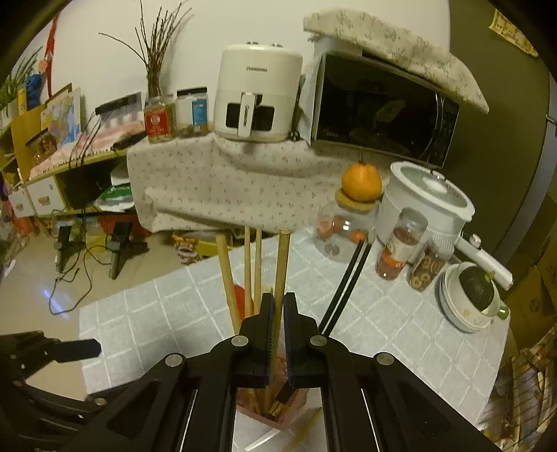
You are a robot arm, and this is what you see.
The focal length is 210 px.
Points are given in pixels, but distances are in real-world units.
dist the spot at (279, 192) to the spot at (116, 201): 22.7 inches.
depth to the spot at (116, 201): 23.0 inches.
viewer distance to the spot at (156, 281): 14.2 inches.
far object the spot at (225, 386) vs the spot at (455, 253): The spot at (455, 253).
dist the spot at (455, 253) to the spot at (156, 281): 30.3 inches.
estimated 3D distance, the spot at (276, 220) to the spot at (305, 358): 23.3 inches.
